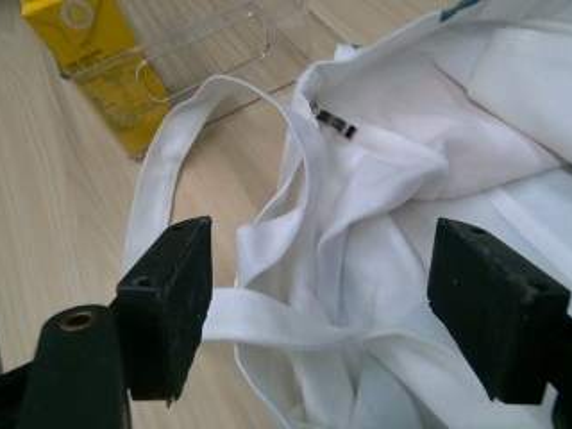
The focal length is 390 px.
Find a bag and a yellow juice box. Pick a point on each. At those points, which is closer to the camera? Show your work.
Bag: at (501, 102), depth ≈ 22.3 cm
Yellow juice box: at (83, 29), depth ≈ 19.2 cm
Depths: 19.2 < 22.3
Closer to the camera: yellow juice box
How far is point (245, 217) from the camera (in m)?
0.239
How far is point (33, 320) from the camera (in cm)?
22.5
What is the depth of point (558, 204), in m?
0.213
